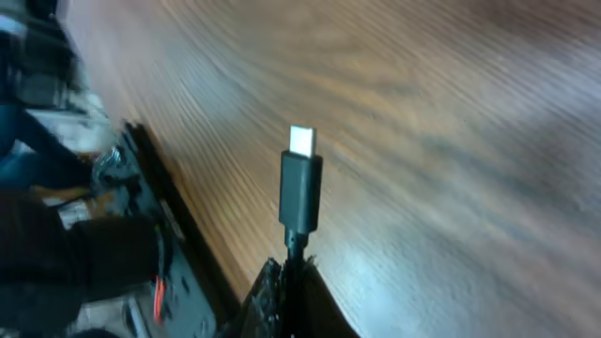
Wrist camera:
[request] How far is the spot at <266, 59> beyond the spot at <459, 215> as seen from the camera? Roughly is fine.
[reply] About 3 in.
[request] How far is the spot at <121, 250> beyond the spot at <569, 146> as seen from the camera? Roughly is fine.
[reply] About 4 in.
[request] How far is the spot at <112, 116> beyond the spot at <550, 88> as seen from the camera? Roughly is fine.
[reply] About 12 in.
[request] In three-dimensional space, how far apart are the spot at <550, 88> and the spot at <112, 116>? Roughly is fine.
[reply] Roughly 18 in in a straight line.
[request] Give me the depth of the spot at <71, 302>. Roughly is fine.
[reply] It's about 8 in away.
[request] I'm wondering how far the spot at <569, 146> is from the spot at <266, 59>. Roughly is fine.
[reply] Somewhere around 7 in.
